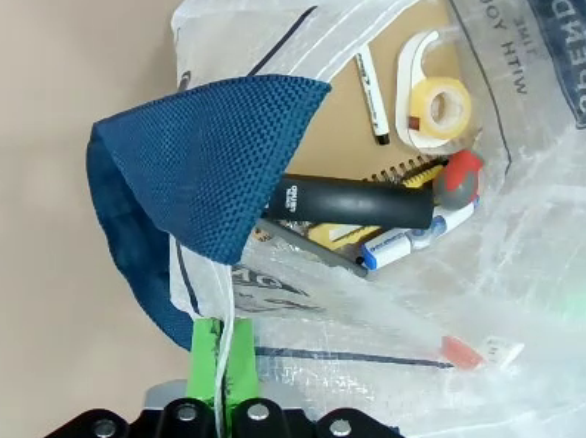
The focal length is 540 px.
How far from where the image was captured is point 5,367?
1.125 feet

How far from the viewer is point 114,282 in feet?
1.181

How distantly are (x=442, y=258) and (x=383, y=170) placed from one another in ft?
0.271

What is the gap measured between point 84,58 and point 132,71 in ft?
0.113

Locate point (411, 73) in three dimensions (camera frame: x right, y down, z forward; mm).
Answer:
(92, -111, 394)

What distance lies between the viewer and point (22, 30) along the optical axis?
31.6 centimetres

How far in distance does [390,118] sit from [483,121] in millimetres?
79

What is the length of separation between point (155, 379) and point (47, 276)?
0.111m

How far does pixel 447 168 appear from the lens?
0.414m

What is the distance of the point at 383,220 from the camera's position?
37.4cm

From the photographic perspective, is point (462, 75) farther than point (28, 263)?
Yes

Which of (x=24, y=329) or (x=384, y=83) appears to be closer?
(x=24, y=329)

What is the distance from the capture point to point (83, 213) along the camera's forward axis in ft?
1.138

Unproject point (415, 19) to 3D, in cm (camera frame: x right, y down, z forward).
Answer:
(10.0, -15.5, 39.6)

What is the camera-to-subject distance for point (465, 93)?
40.8cm

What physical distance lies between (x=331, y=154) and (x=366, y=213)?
0.055 metres

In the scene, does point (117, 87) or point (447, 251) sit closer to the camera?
point (117, 87)

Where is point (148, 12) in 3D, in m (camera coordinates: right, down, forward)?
(-0.098, -0.143, 0.342)

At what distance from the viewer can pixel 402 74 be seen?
1.295 ft

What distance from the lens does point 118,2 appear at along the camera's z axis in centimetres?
33.4

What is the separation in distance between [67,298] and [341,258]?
199 millimetres
